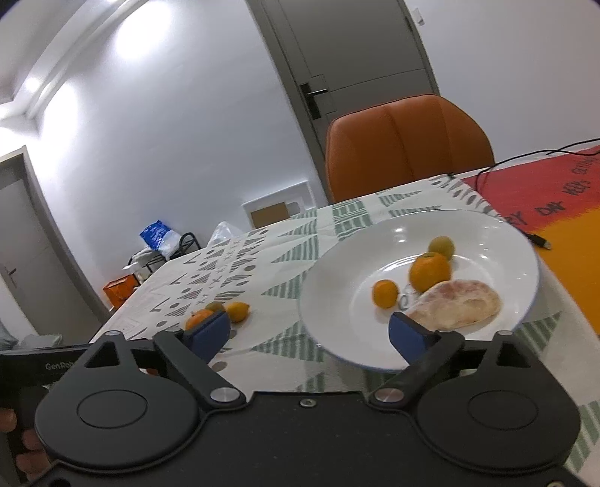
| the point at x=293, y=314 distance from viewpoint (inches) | 11.4 |
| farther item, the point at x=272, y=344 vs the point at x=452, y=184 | point at x=452, y=184 |
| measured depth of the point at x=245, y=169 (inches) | 68.9 |
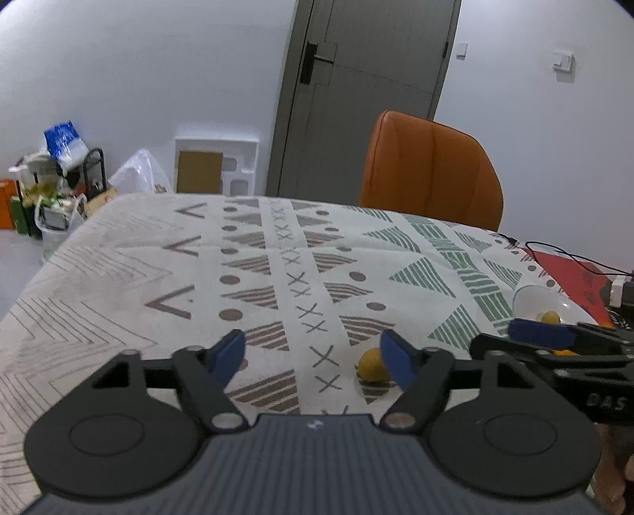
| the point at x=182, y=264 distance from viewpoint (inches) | 10.4 |
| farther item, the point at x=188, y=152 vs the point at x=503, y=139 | point at x=188, y=152 |
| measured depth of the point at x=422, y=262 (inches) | 13.6 |
